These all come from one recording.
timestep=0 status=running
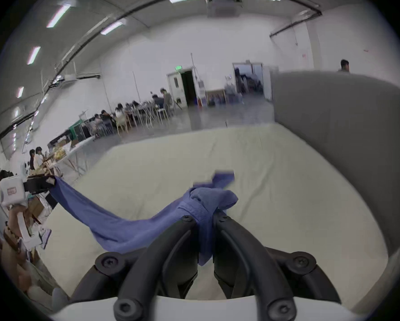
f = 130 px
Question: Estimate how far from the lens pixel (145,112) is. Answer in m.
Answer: 4.96 meters.

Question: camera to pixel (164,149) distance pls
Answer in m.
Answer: 1.00 meters.

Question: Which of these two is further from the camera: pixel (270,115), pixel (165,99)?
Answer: Pixel (165,99).

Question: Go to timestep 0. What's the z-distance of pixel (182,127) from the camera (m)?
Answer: 3.49 meters.

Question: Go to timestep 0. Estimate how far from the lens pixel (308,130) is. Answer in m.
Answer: 0.64 meters.

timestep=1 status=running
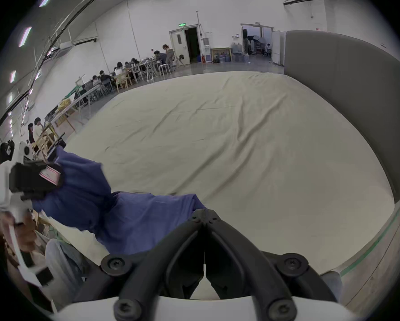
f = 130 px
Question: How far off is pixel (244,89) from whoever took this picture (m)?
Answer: 0.65 meters.

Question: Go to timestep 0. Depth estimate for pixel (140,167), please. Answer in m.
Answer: 0.82 meters.

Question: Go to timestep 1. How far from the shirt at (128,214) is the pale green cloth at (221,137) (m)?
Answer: 0.32 meters.

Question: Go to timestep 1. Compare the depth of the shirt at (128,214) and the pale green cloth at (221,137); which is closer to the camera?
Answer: The shirt.

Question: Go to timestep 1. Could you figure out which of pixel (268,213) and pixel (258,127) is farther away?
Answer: Pixel (258,127).

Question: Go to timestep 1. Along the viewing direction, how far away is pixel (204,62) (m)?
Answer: 5.33 meters.

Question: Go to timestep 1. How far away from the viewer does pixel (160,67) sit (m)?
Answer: 4.04 meters.

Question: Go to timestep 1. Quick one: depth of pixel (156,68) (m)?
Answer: 4.23 meters.

